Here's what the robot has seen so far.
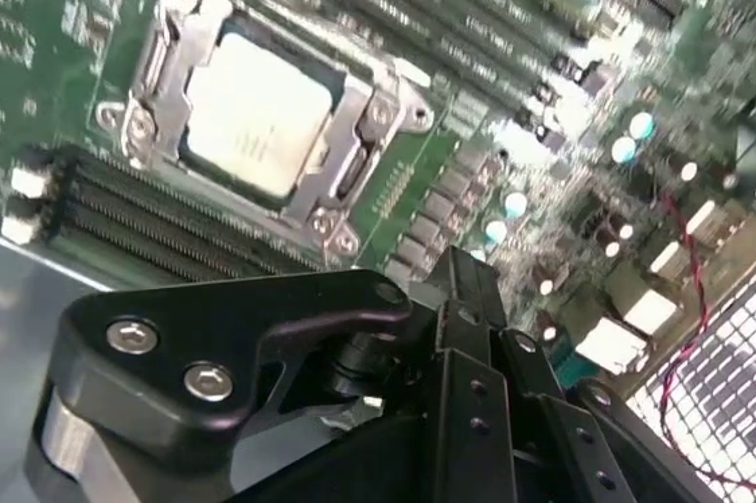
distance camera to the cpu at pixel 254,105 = 17.9 cm
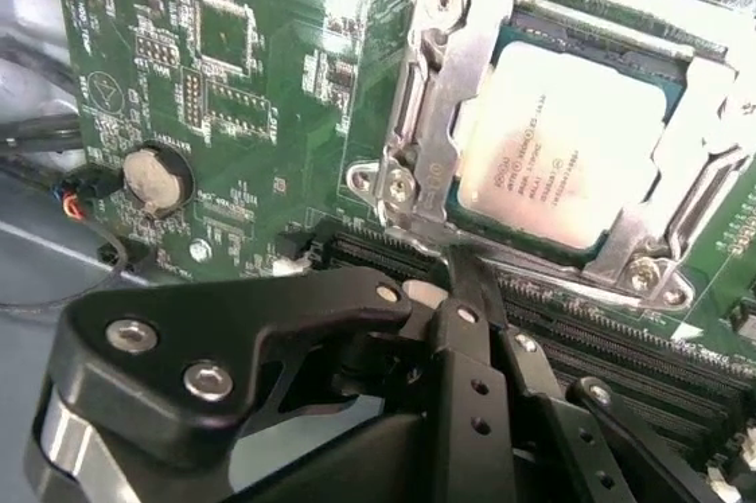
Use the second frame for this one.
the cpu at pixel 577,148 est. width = 4.5 cm
